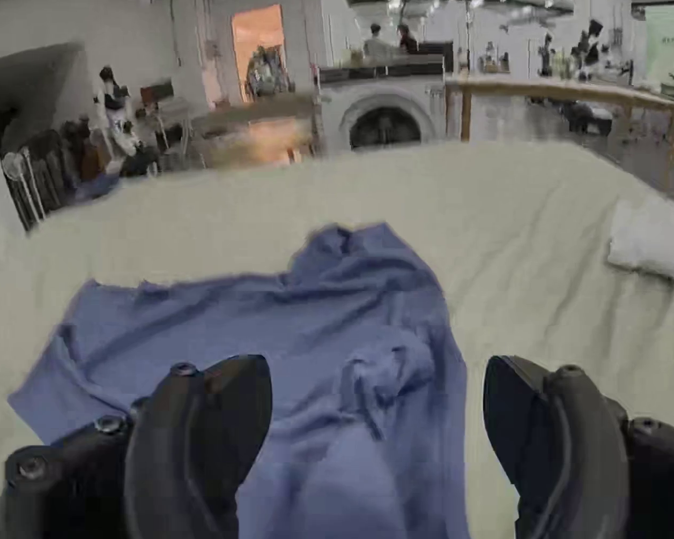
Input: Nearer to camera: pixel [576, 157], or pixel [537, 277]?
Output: Pixel [537, 277] is the nearer one.
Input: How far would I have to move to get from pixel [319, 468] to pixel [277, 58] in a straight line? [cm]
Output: I'd say 181 centimetres.
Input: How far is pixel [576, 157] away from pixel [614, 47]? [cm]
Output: It comes to 635 centimetres.
